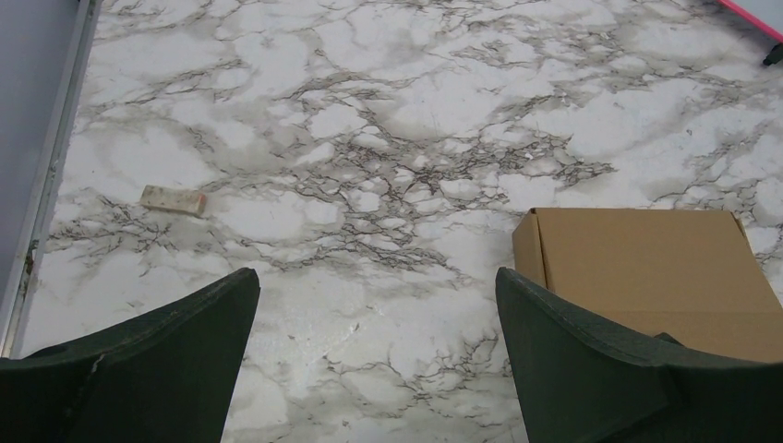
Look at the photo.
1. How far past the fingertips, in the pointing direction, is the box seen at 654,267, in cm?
8.7 centimeters.
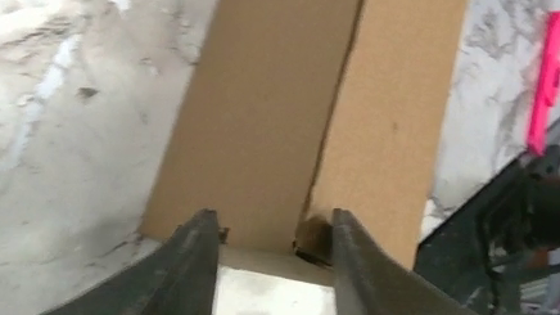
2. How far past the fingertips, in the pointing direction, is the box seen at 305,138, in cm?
2.6 centimeters.
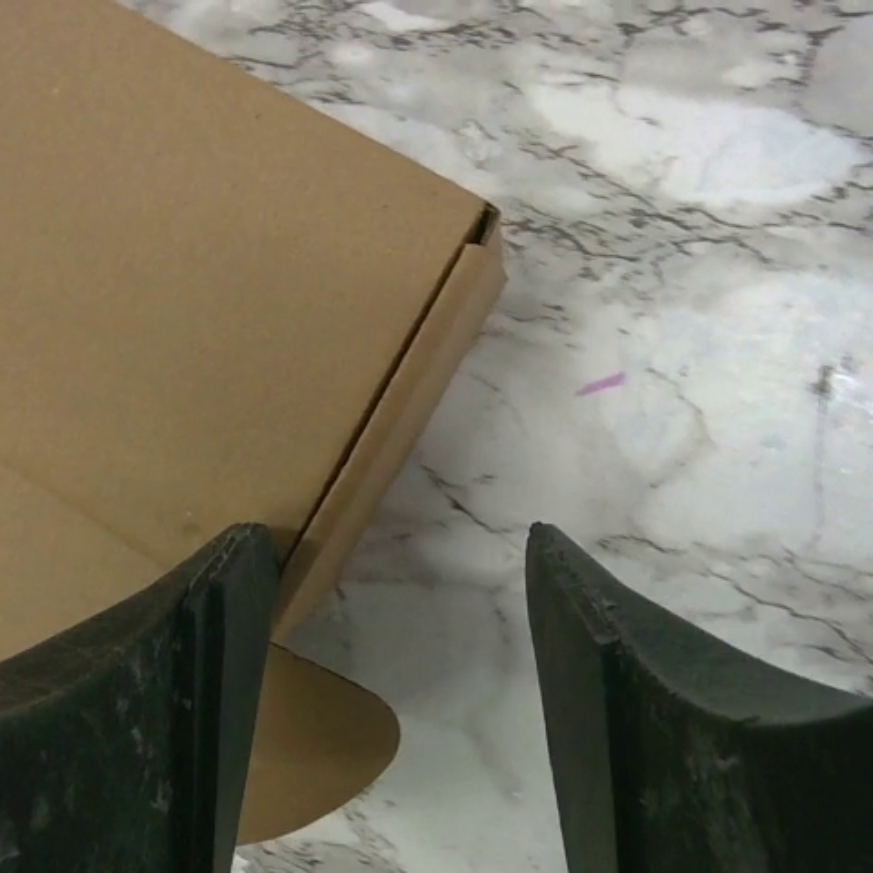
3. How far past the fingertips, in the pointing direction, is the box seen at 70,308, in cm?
3.7 centimeters.
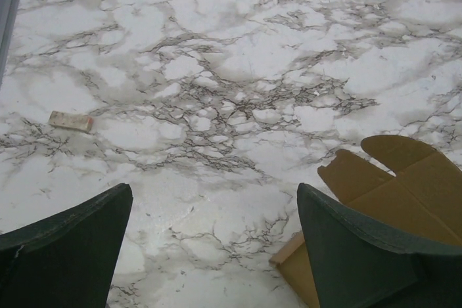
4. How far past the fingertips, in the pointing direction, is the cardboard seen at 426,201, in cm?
2.5 centimeters.
